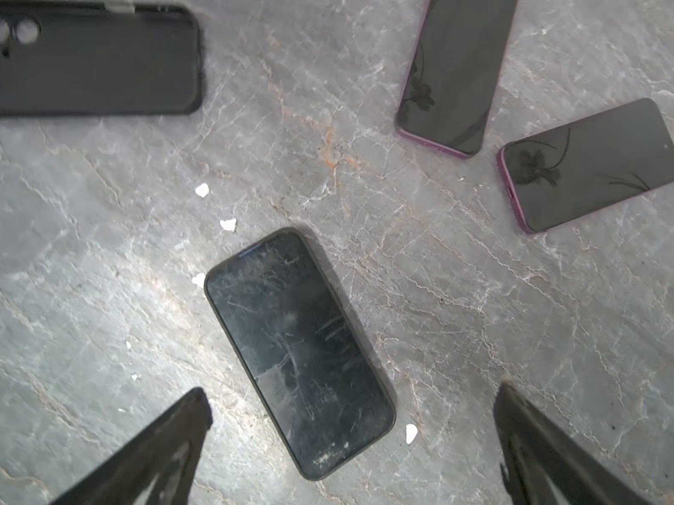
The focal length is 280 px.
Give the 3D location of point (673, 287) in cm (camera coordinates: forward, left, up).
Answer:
(22.5, -27.8, -2.7)

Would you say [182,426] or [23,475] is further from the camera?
[23,475]

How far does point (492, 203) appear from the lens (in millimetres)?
219

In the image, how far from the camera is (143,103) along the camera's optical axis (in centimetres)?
20.7

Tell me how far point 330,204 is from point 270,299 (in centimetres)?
7.7

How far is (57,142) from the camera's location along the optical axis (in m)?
0.202

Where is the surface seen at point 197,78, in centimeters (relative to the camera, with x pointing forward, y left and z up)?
(20.9, 10.1, 11.9)

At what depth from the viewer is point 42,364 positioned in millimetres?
195

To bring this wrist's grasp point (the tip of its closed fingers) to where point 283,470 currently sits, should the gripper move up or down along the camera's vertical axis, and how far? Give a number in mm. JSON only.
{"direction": "down", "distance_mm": 92}

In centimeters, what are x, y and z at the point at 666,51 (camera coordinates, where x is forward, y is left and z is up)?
(23.7, -29.6, 16.9)

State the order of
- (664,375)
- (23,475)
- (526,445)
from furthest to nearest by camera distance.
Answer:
(664,375) → (23,475) → (526,445)

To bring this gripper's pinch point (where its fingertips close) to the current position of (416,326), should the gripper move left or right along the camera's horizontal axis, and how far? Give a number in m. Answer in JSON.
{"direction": "right", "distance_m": 0.056}

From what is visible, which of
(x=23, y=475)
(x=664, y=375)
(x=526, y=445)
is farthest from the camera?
(x=664, y=375)

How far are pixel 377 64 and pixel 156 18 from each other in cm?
16.6

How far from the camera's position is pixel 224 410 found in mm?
202

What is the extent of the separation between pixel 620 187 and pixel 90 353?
40.4 cm

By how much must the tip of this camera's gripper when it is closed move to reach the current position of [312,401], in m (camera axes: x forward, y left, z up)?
(0.100, 0.019, -0.046)

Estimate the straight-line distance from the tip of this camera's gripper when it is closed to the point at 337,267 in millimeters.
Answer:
121

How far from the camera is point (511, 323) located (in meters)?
0.215

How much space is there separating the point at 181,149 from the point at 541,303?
29.0cm

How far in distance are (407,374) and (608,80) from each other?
28.9cm

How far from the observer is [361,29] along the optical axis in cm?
22.0

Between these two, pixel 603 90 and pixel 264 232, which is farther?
pixel 603 90

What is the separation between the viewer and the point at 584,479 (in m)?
0.057

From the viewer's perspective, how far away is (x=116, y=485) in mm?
61

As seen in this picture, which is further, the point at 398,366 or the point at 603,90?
the point at 603,90

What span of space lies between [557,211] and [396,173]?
5.05 inches
